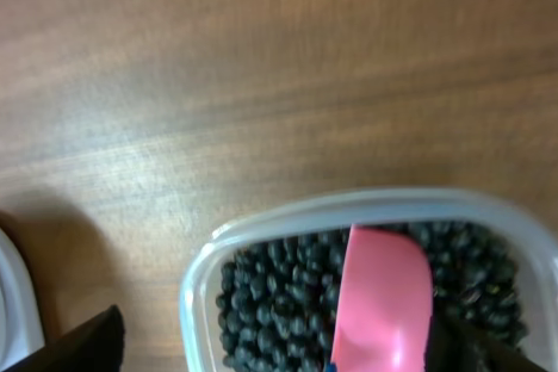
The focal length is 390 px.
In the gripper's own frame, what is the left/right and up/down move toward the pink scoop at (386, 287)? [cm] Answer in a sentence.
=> Go 4.0 cm to the right and 2.3 cm down.
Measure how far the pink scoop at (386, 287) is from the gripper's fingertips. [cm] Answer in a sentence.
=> I'd put it at 6.4 cm.
